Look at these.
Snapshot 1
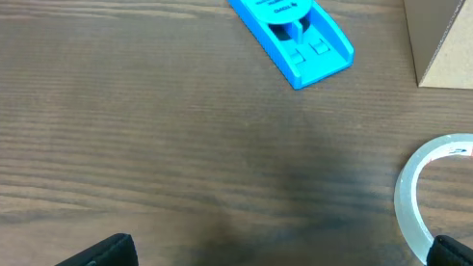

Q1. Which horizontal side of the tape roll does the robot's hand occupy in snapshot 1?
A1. Left

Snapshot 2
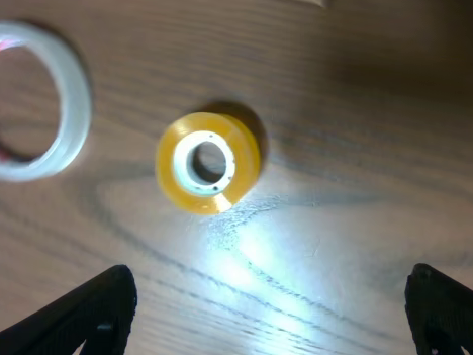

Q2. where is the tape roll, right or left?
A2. Left

